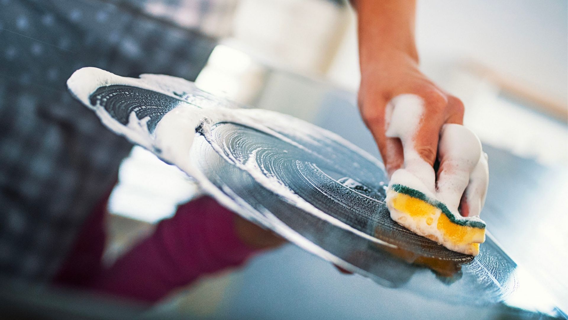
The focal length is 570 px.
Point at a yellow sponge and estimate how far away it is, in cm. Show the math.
Position in the image: (435, 220)
Edges: (387, 196), (482, 242)
Span in the image = √((482 - 387)² + (242 - 196)²) = 106 px
True span ≈ 8.0 cm
Distance = focal length × true span / span in the image = 570 × 8.0 / 106 = 43.0 cm
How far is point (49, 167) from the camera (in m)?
0.31
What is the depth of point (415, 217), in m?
0.44
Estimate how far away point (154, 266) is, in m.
0.28
